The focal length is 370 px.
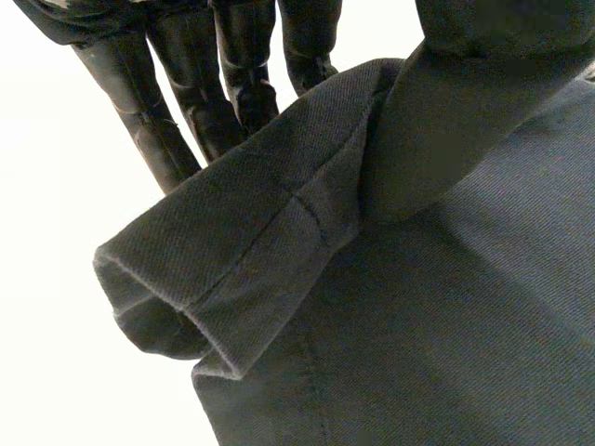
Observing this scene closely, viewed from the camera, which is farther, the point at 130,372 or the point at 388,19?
the point at 388,19

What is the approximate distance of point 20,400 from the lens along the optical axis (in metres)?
0.554

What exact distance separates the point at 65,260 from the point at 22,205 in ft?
0.334

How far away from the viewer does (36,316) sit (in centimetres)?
56.0

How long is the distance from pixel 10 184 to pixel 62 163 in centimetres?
7.5

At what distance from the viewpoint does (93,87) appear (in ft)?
1.927

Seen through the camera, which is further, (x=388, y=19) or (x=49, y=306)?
(x=388, y=19)

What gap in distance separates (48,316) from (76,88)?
0.363m

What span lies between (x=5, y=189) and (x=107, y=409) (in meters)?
0.368

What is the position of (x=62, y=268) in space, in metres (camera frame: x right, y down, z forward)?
(-0.374, 0.067, 0.575)

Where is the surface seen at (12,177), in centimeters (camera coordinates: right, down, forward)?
(-42.6, -7.3, 53.8)

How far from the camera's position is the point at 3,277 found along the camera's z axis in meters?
0.537

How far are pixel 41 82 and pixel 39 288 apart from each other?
31.7 centimetres

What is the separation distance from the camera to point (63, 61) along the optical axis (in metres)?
0.565

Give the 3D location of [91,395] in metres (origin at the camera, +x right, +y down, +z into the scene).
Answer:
(-0.345, 0.282, 0.602)

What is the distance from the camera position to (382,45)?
899mm

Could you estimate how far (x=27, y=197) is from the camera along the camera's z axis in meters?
0.548

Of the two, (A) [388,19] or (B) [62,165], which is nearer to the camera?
(B) [62,165]

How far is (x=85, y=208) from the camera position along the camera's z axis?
588 mm

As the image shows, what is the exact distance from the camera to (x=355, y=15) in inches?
33.59

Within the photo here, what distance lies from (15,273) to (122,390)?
0.801 ft
